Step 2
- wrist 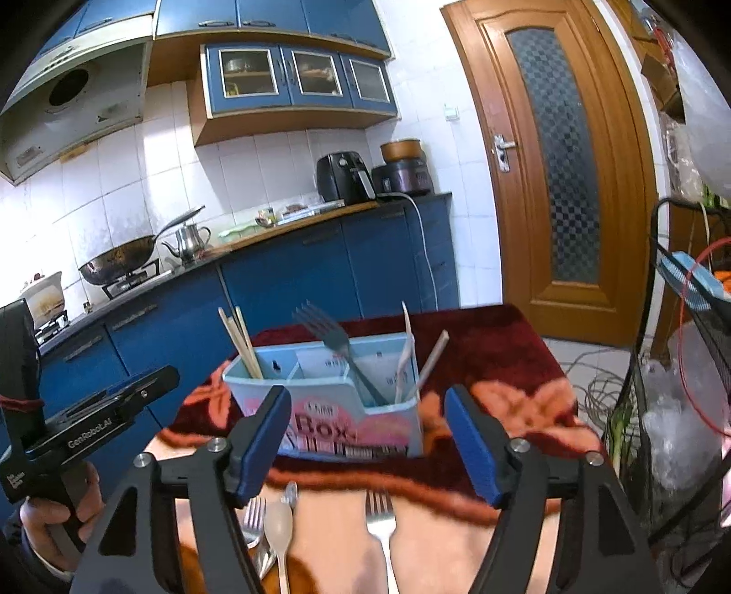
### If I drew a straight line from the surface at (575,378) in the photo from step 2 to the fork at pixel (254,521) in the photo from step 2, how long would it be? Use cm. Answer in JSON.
{"estimate_cm": 130}

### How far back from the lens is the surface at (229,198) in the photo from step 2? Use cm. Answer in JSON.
{"estimate_cm": 112}

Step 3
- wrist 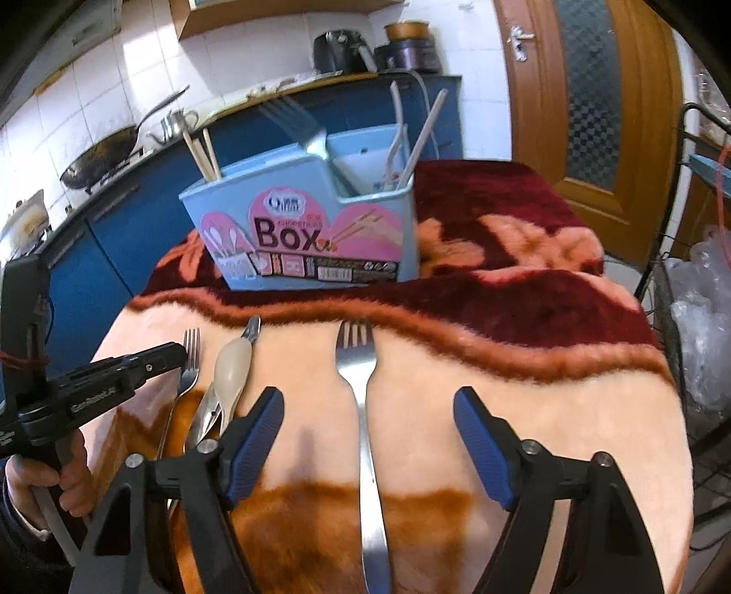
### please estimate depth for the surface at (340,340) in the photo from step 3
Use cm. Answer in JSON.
{"estimate_cm": 17}

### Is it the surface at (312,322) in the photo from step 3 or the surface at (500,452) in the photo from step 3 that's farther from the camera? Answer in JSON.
{"estimate": "surface at (312,322) in the photo from step 3"}

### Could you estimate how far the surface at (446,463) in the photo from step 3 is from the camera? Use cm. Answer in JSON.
{"estimate_cm": 11}

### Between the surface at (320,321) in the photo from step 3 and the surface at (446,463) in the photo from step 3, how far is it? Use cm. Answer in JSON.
{"estimate_cm": 12}

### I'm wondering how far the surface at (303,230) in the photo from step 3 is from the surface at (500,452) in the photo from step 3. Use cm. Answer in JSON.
{"estimate_cm": 18}

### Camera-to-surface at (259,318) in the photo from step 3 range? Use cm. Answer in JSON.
{"estimate_cm": 20}

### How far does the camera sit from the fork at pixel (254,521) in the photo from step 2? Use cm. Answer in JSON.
{"estimate_cm": 20}

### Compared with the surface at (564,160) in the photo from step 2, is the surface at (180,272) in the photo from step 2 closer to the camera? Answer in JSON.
{"estimate": true}

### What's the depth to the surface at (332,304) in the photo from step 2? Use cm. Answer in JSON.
{"estimate_cm": 102}

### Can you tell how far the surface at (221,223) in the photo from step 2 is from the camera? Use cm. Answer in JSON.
{"estimate_cm": 111}

